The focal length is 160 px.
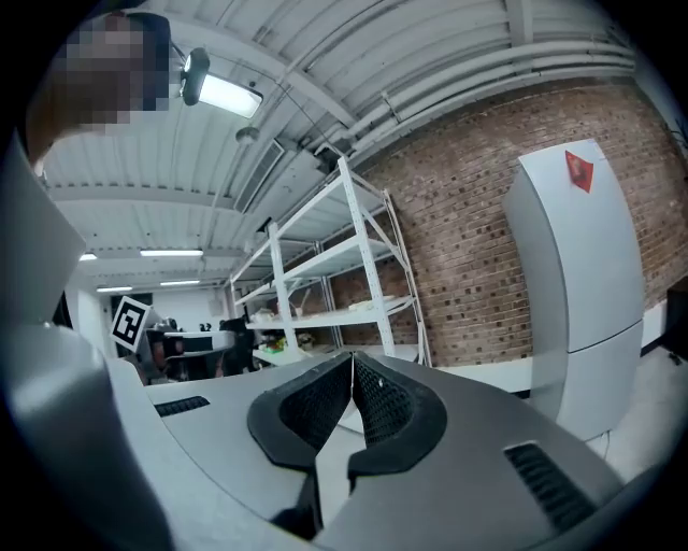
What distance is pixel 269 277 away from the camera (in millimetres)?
3039

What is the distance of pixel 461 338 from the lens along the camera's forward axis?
1.096 metres

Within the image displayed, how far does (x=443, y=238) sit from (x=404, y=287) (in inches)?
21.04

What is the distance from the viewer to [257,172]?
151.4 cm

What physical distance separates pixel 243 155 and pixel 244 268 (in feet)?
5.021

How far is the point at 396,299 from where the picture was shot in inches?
45.61

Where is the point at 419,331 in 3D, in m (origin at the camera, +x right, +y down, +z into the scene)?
(0.549, 0.464, 1.168)

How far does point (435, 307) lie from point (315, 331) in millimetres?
1550

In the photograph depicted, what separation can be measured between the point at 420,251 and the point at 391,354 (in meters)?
0.893

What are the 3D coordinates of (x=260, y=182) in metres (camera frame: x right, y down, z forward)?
(-1.035, -1.052, 1.601)

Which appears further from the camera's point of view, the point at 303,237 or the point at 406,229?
the point at 303,237

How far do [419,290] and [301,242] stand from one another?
134.8cm

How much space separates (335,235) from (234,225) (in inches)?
93.42

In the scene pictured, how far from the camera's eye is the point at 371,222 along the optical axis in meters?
1.011

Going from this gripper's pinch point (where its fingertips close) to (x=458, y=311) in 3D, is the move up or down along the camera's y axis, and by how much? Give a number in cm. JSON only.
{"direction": "down", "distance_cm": 25.2}

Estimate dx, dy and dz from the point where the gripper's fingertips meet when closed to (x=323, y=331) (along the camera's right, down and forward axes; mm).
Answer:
(-337, 713, 1899)

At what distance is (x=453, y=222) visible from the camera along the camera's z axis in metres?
1.123

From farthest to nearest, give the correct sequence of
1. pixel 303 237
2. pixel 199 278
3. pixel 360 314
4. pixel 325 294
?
pixel 199 278 → pixel 325 294 → pixel 303 237 → pixel 360 314

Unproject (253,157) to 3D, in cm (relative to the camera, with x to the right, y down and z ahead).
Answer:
(-115.7, -138.1, 152.8)

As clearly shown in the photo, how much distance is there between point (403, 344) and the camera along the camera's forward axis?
4.475ft

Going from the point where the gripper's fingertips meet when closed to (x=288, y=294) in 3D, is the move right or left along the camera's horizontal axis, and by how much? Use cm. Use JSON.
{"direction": "left", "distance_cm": 57.1}

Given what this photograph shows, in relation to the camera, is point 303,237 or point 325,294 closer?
point 303,237

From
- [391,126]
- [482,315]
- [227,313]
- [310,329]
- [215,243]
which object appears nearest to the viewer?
[482,315]

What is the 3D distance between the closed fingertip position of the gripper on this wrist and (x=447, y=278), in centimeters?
132.0

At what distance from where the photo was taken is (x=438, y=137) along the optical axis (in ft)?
3.621

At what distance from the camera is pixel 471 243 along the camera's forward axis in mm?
1047
